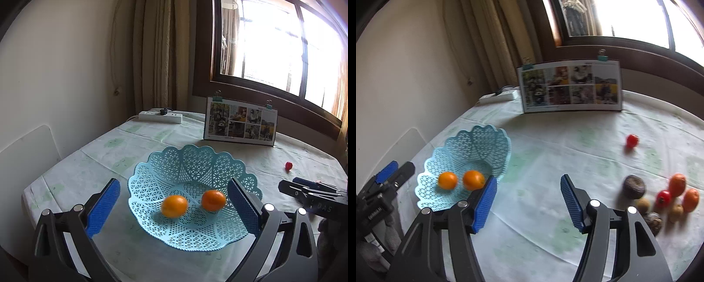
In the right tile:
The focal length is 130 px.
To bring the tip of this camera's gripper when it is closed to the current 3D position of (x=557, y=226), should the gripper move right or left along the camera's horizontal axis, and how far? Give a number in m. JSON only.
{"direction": "right", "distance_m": 0.037}

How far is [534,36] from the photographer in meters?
0.63

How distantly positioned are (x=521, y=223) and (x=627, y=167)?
0.19 m

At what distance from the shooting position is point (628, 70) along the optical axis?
18.04 inches

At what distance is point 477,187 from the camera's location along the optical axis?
0.20m

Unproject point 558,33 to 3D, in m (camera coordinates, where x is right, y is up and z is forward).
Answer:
(0.177, 0.672, 0.598)

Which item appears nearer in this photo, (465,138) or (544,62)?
(465,138)

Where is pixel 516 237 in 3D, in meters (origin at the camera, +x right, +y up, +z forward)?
(-0.017, -0.129, 0.147)

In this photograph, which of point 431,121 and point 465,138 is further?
point 431,121

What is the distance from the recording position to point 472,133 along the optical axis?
0.959ft

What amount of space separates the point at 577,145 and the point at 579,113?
4.92 inches

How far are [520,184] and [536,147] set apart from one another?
3.54 inches

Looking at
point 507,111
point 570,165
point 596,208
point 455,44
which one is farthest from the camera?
point 455,44

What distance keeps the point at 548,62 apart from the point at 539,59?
52.7cm

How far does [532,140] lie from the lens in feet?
0.97

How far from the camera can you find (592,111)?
0.33m

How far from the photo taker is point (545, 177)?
0.21 metres

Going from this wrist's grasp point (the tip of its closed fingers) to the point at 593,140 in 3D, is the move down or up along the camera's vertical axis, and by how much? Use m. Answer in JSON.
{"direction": "up", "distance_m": 0.041}

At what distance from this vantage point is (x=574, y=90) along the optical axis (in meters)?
0.32

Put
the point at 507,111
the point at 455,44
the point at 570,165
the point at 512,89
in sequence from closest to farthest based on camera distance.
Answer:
1. the point at 570,165
2. the point at 507,111
3. the point at 512,89
4. the point at 455,44

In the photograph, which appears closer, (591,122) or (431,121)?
(591,122)

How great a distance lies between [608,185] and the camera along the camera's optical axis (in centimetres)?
17.1

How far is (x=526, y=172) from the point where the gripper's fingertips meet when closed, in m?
0.10

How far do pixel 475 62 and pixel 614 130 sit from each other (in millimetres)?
932

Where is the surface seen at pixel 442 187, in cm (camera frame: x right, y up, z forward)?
(-17.3, -9.0, 21.6)

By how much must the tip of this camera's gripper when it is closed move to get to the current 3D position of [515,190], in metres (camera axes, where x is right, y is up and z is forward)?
(-0.024, -0.041, 0.080)

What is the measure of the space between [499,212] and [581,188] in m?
0.13
